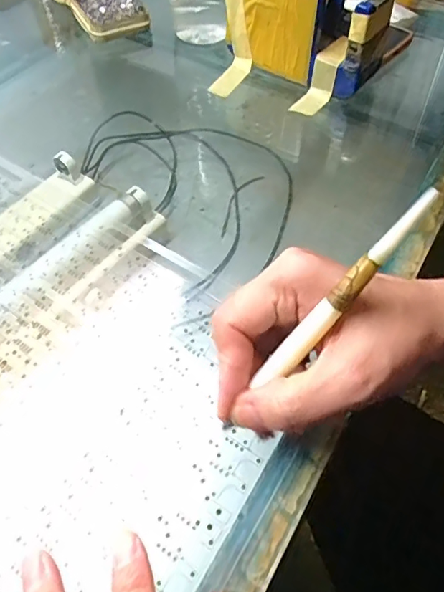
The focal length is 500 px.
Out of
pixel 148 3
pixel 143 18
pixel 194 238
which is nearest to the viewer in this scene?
pixel 143 18

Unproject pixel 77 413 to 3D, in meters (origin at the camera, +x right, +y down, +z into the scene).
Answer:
(-0.069, 0.054, 0.252)

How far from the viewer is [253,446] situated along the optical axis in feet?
0.802

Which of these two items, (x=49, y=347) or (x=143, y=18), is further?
(x=143, y=18)

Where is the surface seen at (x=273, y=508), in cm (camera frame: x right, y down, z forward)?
(2.2, 8.9, 23.7)

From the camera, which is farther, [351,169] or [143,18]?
[351,169]

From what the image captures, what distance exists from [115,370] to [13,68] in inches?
26.53

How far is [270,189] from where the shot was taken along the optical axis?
22.02 inches

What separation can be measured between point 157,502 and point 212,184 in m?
0.414

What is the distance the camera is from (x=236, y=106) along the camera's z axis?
67.2 cm

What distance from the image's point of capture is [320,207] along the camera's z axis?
549mm

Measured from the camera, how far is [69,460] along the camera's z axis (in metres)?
0.241

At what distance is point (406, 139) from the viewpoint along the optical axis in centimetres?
62.7

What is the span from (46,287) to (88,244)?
36 mm

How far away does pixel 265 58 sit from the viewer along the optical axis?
407 mm

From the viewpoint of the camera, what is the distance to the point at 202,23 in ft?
1.464

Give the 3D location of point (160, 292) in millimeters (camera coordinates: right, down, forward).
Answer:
(-35, -3, 287)

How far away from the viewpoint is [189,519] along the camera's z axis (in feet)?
0.752

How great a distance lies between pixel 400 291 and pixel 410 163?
1.489ft

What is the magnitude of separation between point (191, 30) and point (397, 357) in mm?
386

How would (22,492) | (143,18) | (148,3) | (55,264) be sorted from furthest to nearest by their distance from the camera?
(148,3) > (143,18) > (55,264) > (22,492)

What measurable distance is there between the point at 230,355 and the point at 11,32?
2.381ft
